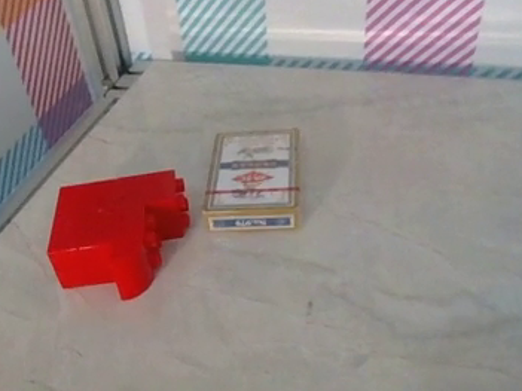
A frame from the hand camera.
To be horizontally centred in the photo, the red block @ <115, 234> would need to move right.
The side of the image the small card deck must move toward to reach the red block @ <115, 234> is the left.
